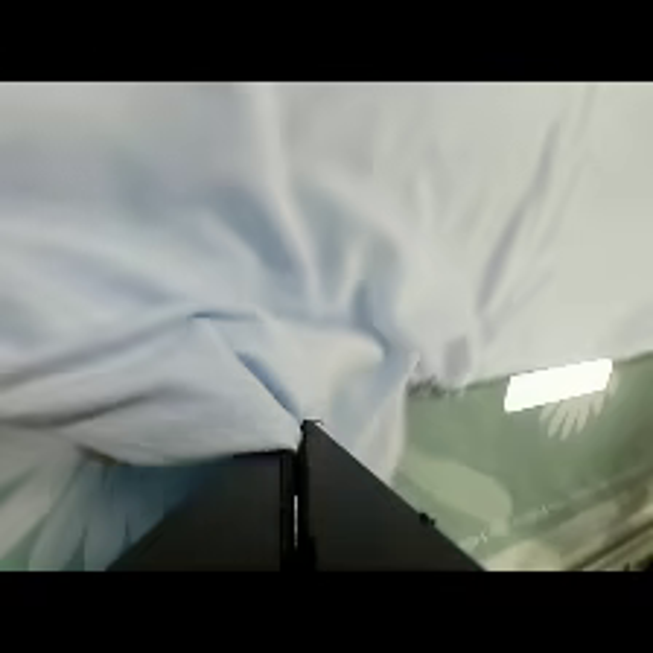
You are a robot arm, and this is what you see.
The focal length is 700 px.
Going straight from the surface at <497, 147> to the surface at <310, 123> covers 0.099m.
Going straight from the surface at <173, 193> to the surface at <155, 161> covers 0.011m.
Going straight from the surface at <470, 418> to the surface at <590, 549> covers 0.241m.
